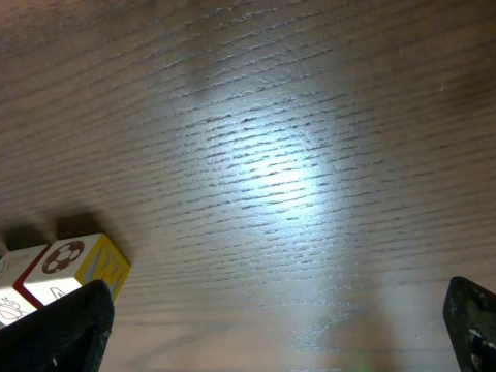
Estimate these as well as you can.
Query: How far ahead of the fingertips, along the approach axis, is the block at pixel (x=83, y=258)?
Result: 2.3 in.
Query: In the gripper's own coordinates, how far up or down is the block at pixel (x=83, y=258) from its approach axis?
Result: 1.1 in down.
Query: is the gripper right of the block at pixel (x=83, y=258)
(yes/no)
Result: Yes.
